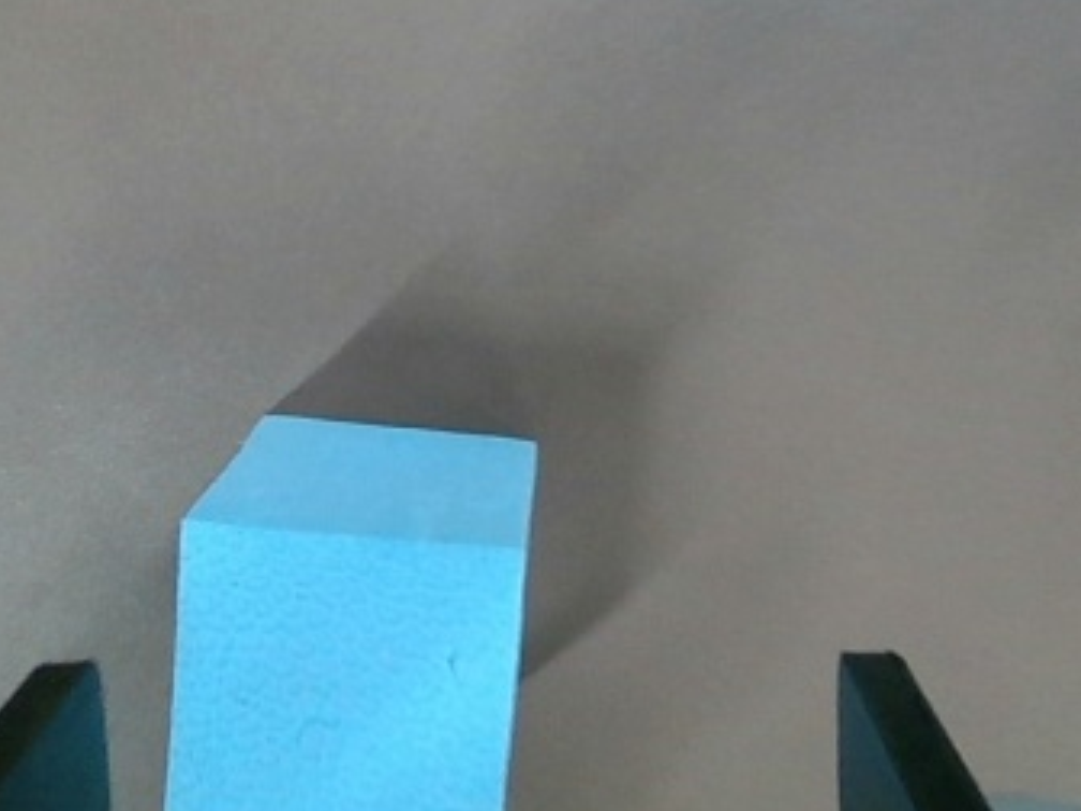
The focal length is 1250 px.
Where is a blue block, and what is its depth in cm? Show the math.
Pixel: (349, 593)
Opposite edges: (179, 621), (518, 655)
Span in the image = sqrt((518 - 179)**2 + (655 - 621)**2) = 341 px
Physical span ~ 5.9 cm
Distance from the camera = focal length * physical span / span in the image = 1250 * 5.9 / 341 = 21.6 cm
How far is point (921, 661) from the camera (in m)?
0.275
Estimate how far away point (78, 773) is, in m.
0.141
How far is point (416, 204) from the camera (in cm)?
26.2
